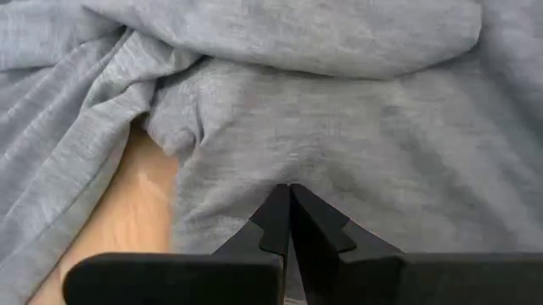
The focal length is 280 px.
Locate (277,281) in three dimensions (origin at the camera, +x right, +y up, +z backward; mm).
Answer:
(1, -16, -35)

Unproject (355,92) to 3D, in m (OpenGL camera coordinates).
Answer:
(0.034, 0.024, -0.110)

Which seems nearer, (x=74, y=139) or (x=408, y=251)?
(x=408, y=251)

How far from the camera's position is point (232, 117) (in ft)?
0.369

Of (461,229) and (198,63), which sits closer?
(461,229)

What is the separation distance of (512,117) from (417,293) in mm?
99

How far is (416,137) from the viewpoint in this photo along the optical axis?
10.2 centimetres

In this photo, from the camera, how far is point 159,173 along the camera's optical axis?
128mm

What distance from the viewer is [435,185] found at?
0.099 meters

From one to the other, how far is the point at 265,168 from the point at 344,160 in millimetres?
30

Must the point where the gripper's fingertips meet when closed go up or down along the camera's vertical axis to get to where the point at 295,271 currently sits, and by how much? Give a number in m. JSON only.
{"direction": "down", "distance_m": 0.024}

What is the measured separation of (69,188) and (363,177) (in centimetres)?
13.0

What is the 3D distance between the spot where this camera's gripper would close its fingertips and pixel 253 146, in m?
0.028

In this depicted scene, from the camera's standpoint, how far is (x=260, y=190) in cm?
10.9

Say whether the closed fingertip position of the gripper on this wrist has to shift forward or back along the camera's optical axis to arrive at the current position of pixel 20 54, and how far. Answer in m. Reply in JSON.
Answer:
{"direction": "forward", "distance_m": 0.039}

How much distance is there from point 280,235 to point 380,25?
0.289ft

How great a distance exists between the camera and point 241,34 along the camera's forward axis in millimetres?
112

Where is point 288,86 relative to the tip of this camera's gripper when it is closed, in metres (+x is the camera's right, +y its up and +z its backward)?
(-0.003, 0.046, -0.005)

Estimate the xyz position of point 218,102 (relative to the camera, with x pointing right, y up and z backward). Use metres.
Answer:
(-0.022, 0.021, -0.114)

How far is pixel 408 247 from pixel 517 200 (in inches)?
1.57

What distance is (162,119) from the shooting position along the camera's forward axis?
124 millimetres

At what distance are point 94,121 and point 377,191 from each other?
0.124 metres

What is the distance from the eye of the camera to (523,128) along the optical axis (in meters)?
0.097

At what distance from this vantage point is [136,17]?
12.4cm
